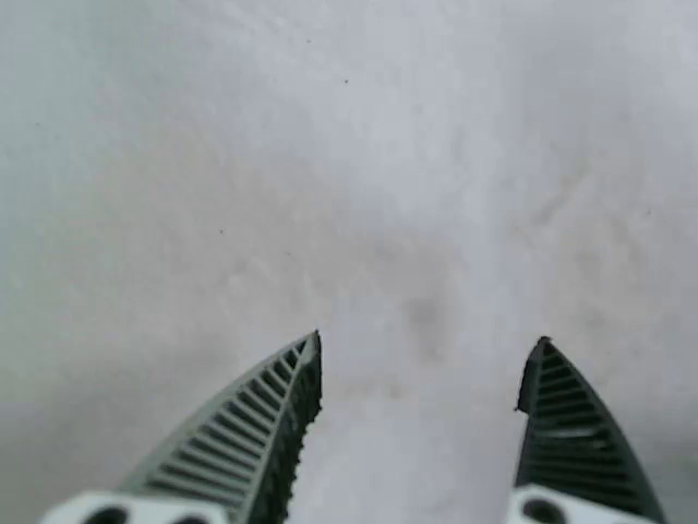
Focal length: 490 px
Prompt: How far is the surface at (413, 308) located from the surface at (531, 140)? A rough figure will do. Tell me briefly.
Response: 7cm or so.

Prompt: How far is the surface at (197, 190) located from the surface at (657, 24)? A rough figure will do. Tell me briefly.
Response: 16cm or so.

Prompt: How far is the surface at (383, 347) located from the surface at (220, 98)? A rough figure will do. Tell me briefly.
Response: 10cm or so.

